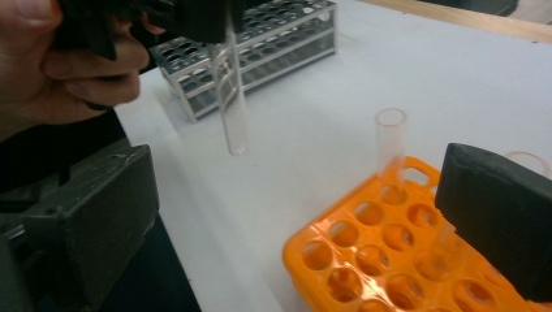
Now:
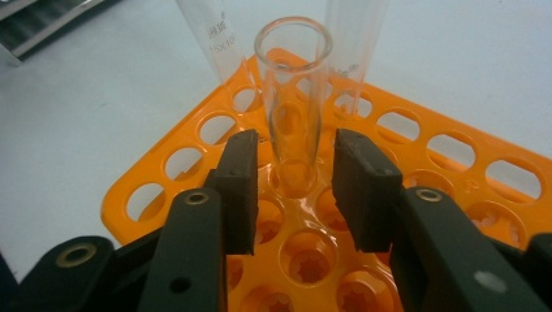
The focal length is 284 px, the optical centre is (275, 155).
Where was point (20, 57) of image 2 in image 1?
[197, 118]
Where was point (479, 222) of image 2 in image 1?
out of view
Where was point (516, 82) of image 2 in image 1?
out of view
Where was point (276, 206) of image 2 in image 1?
[419, 284]
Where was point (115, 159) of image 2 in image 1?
[263, 210]
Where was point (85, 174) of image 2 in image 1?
[240, 218]
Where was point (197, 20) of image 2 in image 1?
[387, 149]
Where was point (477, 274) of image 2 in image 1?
on the gripper
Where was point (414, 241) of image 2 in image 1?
on the gripper
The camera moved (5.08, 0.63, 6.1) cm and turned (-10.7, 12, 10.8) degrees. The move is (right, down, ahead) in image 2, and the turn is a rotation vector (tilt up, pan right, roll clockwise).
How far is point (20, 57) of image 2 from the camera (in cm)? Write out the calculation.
In image 1: (197, 118)
Lens distortion: small
With the camera's turn undone = (197, 118) rotated by (10.7, -12, -10.8) degrees = (111, 80)
Shift in x = 111 - 20 = 91 px
Pixels from centre = 111 - 275 = -164 px
Depth = (focal length * move right - pixels from centre * move ahead) / shift = (284 * 5.08 - (-164) * 6.1) / 91 = (1442.72 - (-1000.4)) / 91 = 2443.12 / 91 = 26.8 cm
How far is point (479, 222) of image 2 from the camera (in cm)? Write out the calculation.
In image 1: out of view, so can't triangulate
Depth by eye: about 10.2 cm
